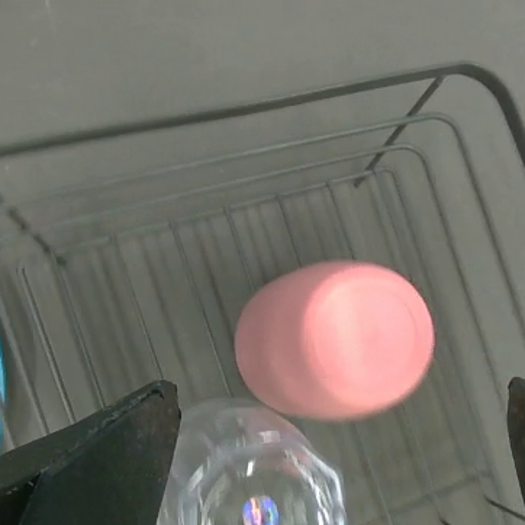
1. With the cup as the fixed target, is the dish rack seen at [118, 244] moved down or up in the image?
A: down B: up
A
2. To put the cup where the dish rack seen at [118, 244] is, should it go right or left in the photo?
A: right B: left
B
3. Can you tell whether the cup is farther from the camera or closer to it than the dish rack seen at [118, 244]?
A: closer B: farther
A
